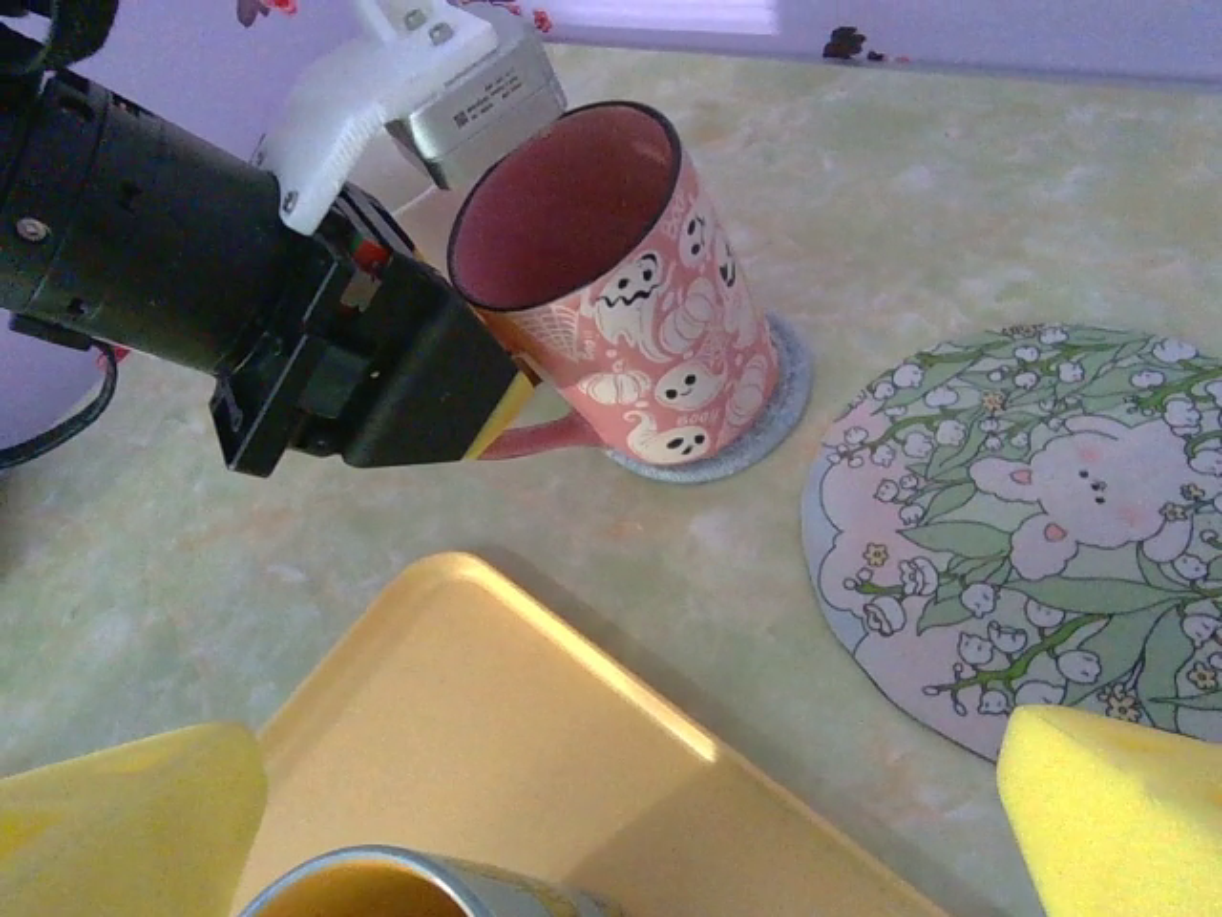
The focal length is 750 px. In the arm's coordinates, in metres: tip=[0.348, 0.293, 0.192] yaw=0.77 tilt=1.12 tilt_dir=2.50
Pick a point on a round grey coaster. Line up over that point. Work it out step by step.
Round grey coaster: pixel (764, 426)
Where the gripper would land: (813, 910)
Gap right in the image ≈ 0.010 m, after correcting for the viewing angle (in raw pixels, the point is left of the landing spot)
Gap up in the image ≈ 0.178 m
Image right, in the arm's axes = (cos(yaw), sin(yaw)) = (cos(0.77), sin(0.77)) = (0.718, 0.696)
Image up, in the arm's axes = (-sin(yaw), cos(yaw)) = (-0.696, 0.718)
Move = gap right × image right + gap up × image up = 0.010 × (0.718, 0.696) + 0.178 × (-0.696, 0.718) = (-0.117, 0.135) m
New position = tip + move = (0.348, 0.293) + (-0.117, 0.135) = (0.231, 0.428) m
Length of the move = √((-0.117)² + 0.135²) = 0.179 m
Lined up before moving (within 0.02 m)? 0.179 ≥ 0.02, so no
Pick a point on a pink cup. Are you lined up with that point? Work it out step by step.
Pink cup: pixel (631, 287)
Where the gripper would land: (813, 910)
Gap right in the image ≈ -0.013 m
Gap up in the image ≈ 0.152 m
Image right, in the arm's axes = (cos(yaw), sin(yaw)) = (cos(0.77), sin(0.77)) = (0.718, 0.696)
Image up, in the arm's axes = (-sin(yaw), cos(yaw)) = (-0.696, 0.718)
Move = gap right × image right + gap up × image up = -0.013 × (0.718, 0.696) + 0.152 × (-0.696, 0.718) = (-0.115, 0.100) m
New position = tip + move = (0.348, 0.293) + (-0.115, 0.100) = (0.233, 0.393) m
Length of the move = √((-0.115)² + 0.100²) = 0.152 m
Lined up (within 0.02 m)? 0.152 ≥ 0.02, so no
